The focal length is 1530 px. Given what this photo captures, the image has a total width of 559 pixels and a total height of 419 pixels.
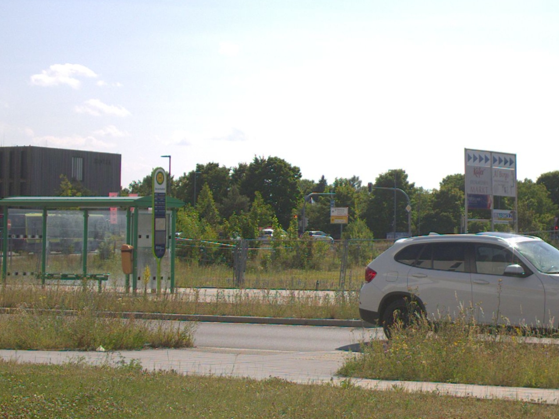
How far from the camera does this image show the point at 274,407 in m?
10.7

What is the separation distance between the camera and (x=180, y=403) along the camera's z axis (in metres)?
10.8

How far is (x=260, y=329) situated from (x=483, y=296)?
497 centimetres

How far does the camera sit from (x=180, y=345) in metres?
20.5

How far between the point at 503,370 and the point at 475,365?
413mm

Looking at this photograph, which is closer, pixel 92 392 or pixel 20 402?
pixel 20 402

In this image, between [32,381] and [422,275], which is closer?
[32,381]

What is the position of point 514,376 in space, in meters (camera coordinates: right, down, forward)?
(2.31, 1.63, 14.98)

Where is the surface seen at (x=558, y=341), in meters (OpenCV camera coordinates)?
(3.15, 1.49, 17.19)

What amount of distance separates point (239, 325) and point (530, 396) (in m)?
12.6

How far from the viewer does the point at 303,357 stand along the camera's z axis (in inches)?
735

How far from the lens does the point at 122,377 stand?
501 inches

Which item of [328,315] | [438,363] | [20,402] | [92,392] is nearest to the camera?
[20,402]

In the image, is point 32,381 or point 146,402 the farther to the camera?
point 32,381

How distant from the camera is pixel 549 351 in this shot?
656 inches

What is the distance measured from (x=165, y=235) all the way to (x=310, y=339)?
51.9ft

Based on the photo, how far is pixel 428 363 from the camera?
1577 cm

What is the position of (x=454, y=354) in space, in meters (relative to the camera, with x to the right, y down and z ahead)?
(1.84, 1.51, 15.99)

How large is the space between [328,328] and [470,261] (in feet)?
11.8

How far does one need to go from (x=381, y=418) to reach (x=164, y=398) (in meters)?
1.68

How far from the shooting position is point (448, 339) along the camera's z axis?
17.1 m

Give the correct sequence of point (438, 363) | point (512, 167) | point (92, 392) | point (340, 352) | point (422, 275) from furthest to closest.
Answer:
point (512, 167) → point (422, 275) → point (340, 352) → point (438, 363) → point (92, 392)

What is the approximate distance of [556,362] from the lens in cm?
1500
